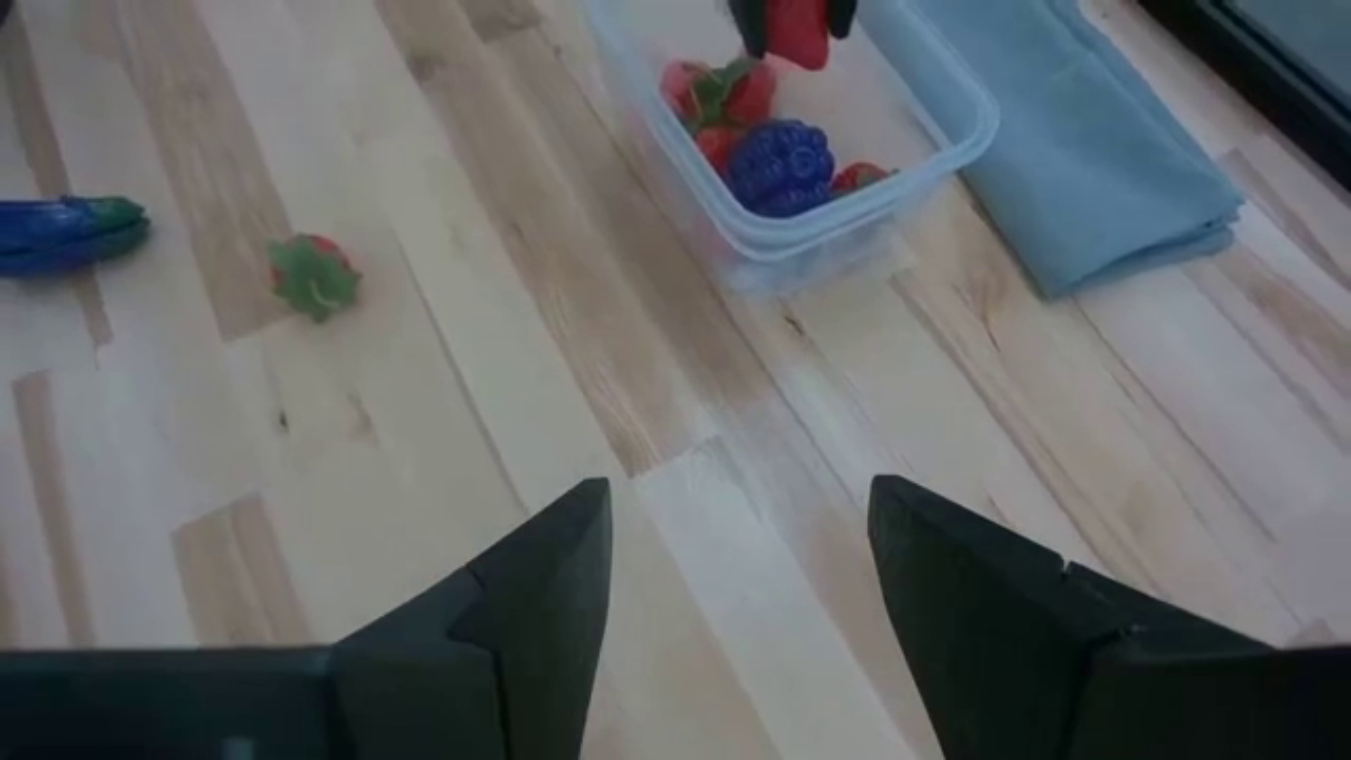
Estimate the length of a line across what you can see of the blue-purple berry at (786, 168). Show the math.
Real size ≈ 4.6 cm
Opposite edges: (729, 168), (832, 168)
Size in the image = 832 − 729 = 103 px
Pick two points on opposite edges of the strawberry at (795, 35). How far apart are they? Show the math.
Real size ≈ 2.3 cm
Opposite edges: (767, 35), (826, 35)
Size in the image = 826 − 767 = 59 px
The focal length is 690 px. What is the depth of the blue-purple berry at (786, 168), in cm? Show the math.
Distance = focal length × real size / size in the image = 690 × 4.6 / 103 = 30.8 cm
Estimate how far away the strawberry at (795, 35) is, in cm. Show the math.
Distance = focal length × real size / size in the image = 690 × 2.3 / 59 = 26.9 cm
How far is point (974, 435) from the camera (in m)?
0.303
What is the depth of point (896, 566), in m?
0.096
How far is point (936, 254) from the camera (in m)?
0.339
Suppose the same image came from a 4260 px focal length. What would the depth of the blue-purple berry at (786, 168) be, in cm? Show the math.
Distance = focal length × real size / size in the image = 4260 × 4.6 / 103 = 190.3 cm
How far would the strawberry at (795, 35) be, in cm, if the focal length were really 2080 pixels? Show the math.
Distance = focal length × real size / size in the image = 2080 × 2.3 / 59 = 81.1 cm
